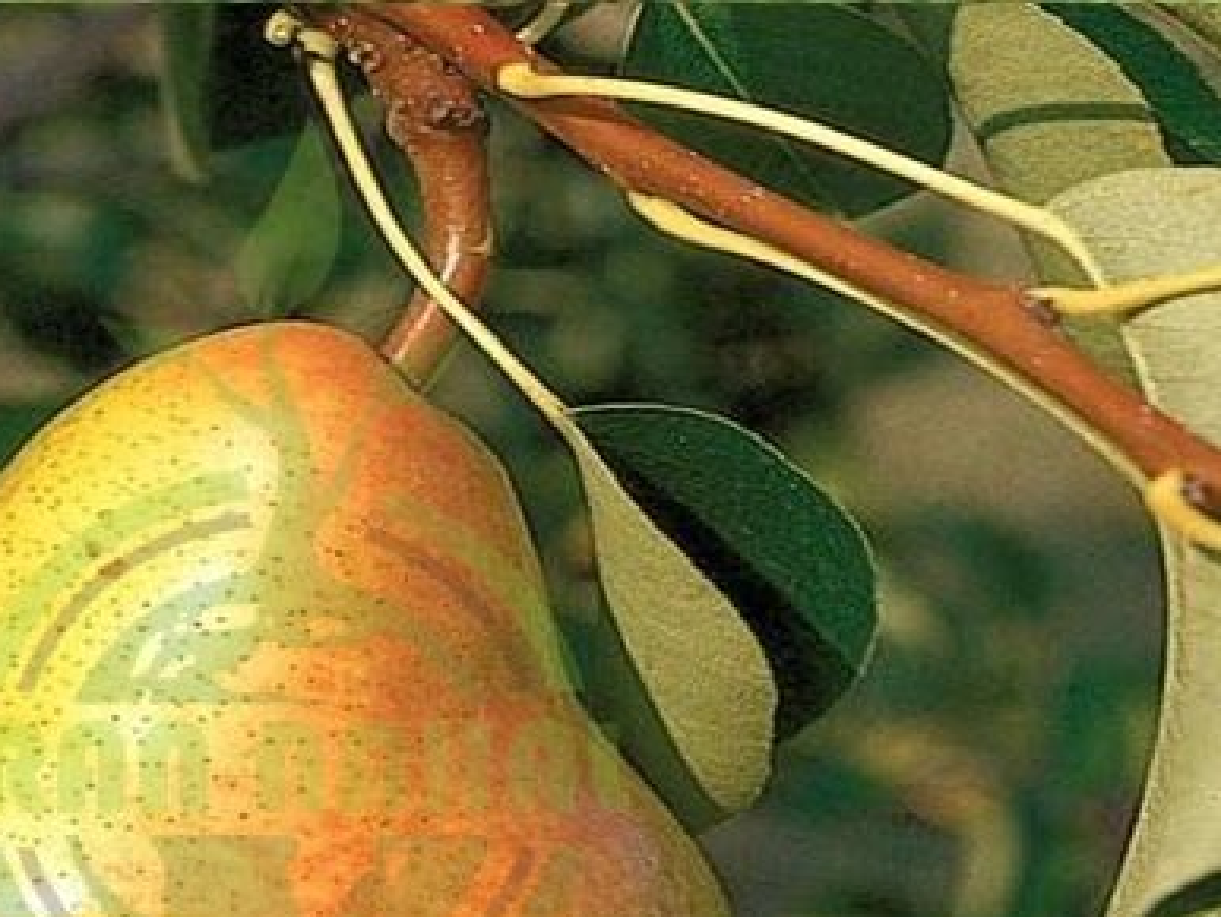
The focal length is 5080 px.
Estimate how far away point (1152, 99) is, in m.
0.42
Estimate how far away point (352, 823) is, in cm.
39.4
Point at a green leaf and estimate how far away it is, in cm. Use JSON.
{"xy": [681, 649], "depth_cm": 40.5}
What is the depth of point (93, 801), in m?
0.40
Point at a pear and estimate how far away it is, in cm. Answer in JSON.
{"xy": [216, 912], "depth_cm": 39.1}
